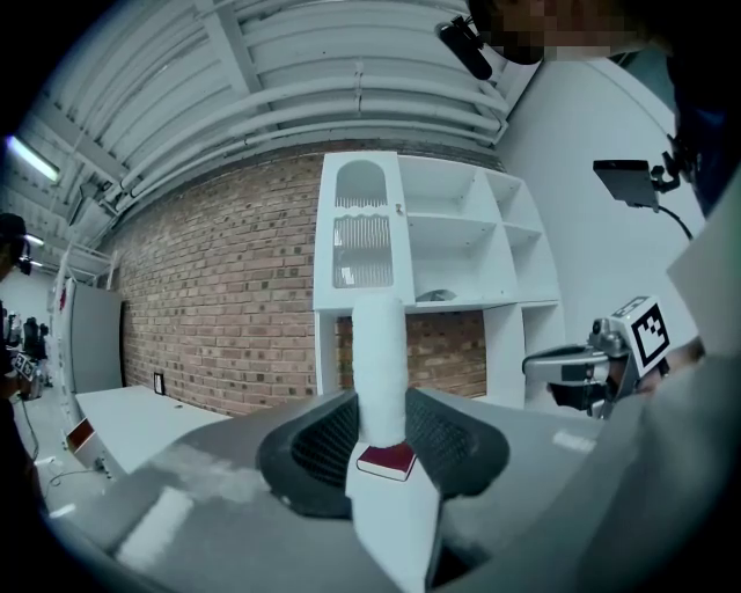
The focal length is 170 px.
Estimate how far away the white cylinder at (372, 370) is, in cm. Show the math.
True size ≈ 3.2 cm
Endpoints: (353, 371), (406, 370)
Apparent size = sqrt((406 - 353)^2 + (371 - 370)^2) = 53 px
Distance = focal length * true size / apparent size = 170 * 3.2 / 53 = 10.3 cm
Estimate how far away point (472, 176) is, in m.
0.671
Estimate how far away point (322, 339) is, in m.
0.511
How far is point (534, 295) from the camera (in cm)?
53.2
